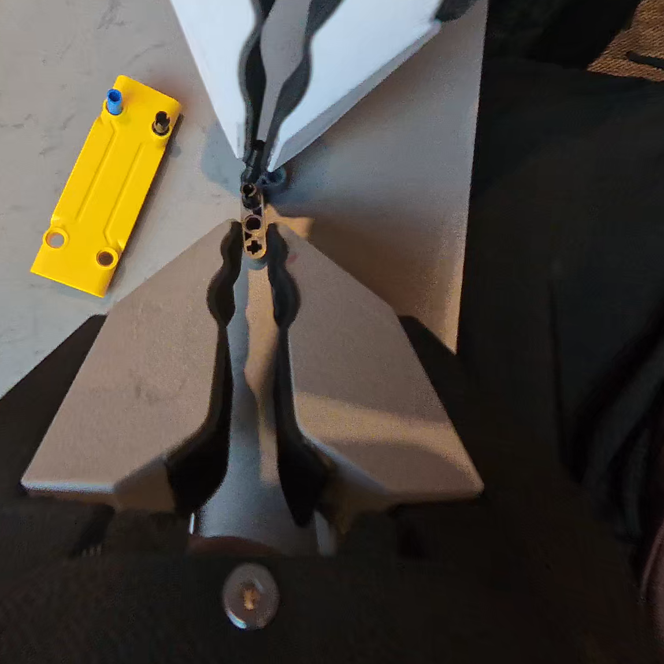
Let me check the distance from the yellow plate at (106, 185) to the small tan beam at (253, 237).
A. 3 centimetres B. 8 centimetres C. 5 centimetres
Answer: C. 5 centimetres
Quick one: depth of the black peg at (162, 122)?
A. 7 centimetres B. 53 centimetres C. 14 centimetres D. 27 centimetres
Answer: C. 14 centimetres
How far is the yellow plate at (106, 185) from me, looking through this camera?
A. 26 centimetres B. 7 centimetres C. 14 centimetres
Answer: C. 14 centimetres
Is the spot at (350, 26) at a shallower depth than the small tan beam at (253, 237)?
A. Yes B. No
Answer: A. Yes
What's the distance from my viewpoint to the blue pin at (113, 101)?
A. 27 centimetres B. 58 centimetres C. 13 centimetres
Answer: C. 13 centimetres
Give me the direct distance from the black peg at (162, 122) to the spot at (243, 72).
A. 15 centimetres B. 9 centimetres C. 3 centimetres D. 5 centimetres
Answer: D. 5 centimetres
